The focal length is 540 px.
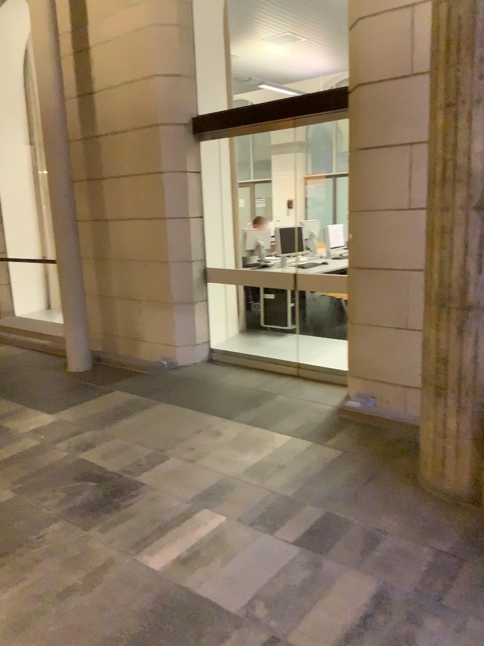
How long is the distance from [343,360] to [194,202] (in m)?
1.90

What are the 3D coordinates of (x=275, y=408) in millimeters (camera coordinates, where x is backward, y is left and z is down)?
(-3783, -239, 655)

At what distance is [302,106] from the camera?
160 inches

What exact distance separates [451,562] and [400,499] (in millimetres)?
471

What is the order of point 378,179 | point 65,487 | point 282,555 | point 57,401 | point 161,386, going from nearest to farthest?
point 282,555
point 65,487
point 378,179
point 57,401
point 161,386

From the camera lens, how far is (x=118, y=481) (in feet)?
9.32

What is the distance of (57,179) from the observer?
4.68 m

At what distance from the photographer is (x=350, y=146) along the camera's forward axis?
3.57 meters

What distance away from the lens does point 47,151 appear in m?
4.65

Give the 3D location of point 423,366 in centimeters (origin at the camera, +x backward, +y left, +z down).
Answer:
(-255, -87, 24)

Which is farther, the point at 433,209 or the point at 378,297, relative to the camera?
the point at 378,297

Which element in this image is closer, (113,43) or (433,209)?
(433,209)

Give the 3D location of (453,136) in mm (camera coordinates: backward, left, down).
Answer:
(-2240, -889, -749)

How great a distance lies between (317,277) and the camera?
425 centimetres

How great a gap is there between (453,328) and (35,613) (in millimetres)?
2025

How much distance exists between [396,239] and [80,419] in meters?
2.46

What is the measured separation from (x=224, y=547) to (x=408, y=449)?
4.43 feet

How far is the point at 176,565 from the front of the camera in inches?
85.0

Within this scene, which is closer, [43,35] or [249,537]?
[249,537]

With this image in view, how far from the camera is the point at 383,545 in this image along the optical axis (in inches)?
87.4

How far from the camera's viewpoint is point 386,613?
186 centimetres

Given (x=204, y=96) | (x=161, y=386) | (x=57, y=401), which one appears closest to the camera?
(x=57, y=401)

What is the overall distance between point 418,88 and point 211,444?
2.45 metres
